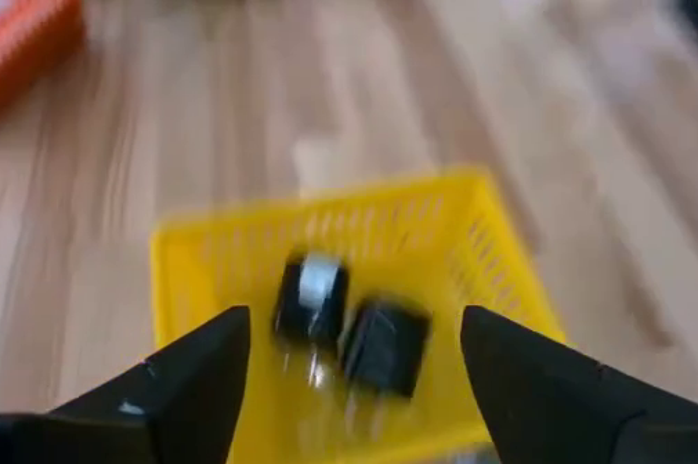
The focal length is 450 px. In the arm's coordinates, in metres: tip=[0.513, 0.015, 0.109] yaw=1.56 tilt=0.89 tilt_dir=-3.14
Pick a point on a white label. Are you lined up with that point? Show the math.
White label: at (319, 267)
Spot straight below the gripper: (352, 423)
Offset right in the picture ≈ -0.015 m
Offset up in the picture ≈ 0.067 m
Picture right, in the arm's axes = (cos(yaw), sin(yaw)) = (cos(1.56), sin(1.56)) = (0.011, 1.000)
Picture up, in the arm's axes = (-sin(yaw), cos(yaw)) = (-1.000, 0.011)
Move = offset right * picture right + offset up * picture up = -0.015 * (0.011, 1.000) + 0.067 * (-1.000, 0.011) = (-0.067, -0.014) m
Goal = tip + move = (0.513, 0.015) + (-0.067, -0.014) = (0.446, 0.001) m
Distance to move = sqrt((-0.067)^2 + (-0.014)^2) = 0.068 m
Lined up (within 0.02 m)? 0.068 >= 0.02, so no
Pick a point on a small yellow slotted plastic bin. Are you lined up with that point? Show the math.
Small yellow slotted plastic bin: at (422, 236)
Spot straight below the gripper: (352, 423)
Offset right in the picture ≈ 0.040 m
Offset up in the picture ≈ 0.090 m
Picture right, in the arm's axes = (cos(yaw), sin(yaw)) = (cos(1.56), sin(1.56)) = (0.011, 1.000)
Picture up, in the arm's axes = (-sin(yaw), cos(yaw)) = (-1.000, 0.011)
Move = offset right * picture right + offset up * picture up = 0.040 * (0.011, 1.000) + 0.090 * (-1.000, 0.011) = (-0.090, 0.041) m
Goal = tip + move = (0.513, 0.015) + (-0.090, 0.041) = (0.423, 0.056) m
Distance to move = sqrt((-0.090)^2 + 0.041^2) = 0.099 m
Lined up (within 0.02 m)? 0.099 >= 0.02, so no
